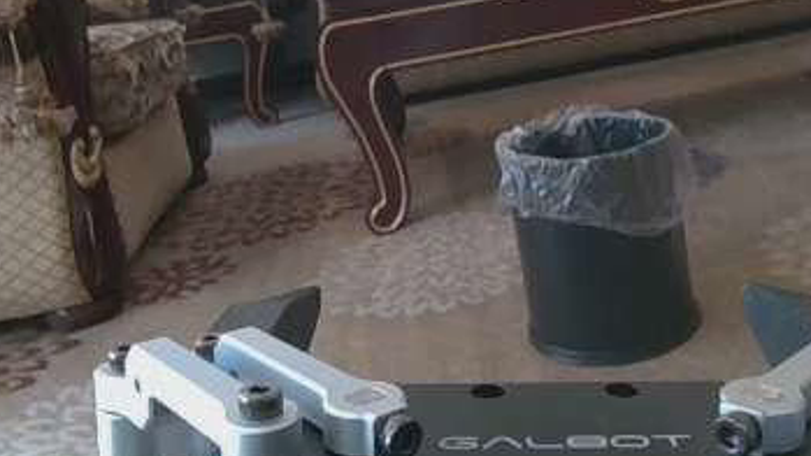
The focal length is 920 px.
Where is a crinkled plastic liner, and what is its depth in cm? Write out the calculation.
Pixel: (600, 168)
Edges: (501, 163), (691, 177)
Size in pixels = sqrt((691 - 501)^2 + (177 - 163)^2) = 191 px
Physical size ≈ 23.6 cm
Distance from the camera = focal length * physical size / size in pixels = 920 * 23.6 / 191 = 113.7 cm
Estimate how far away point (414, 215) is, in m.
1.80
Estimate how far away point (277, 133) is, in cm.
280.3
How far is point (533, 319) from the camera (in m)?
1.17
